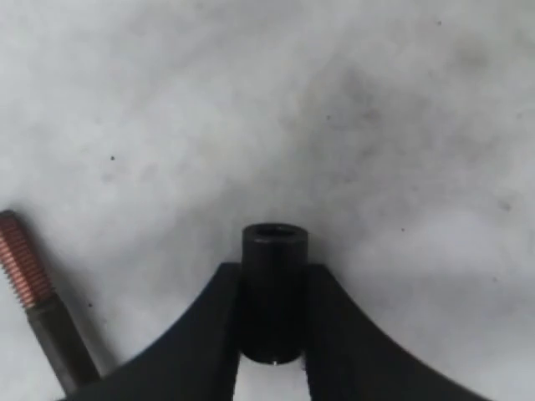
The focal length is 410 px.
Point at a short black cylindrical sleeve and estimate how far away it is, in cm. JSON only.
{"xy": [274, 294], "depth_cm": 10.3}
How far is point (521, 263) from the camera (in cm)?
12.4
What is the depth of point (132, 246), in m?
0.122
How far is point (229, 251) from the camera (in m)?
0.123
